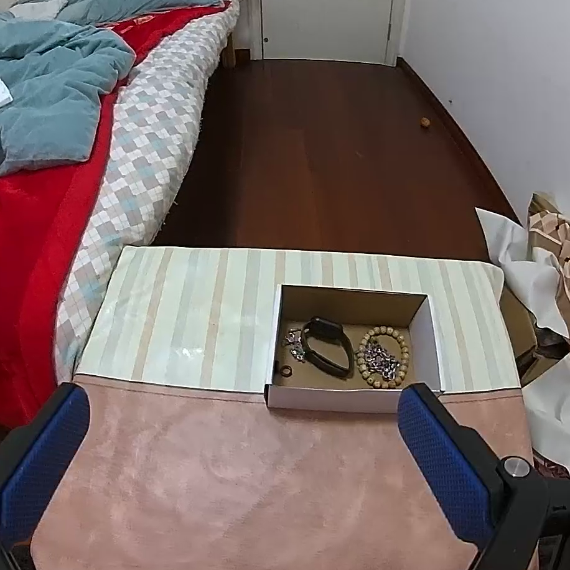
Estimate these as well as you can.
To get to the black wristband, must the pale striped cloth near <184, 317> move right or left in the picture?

Right

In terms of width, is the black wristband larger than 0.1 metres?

No

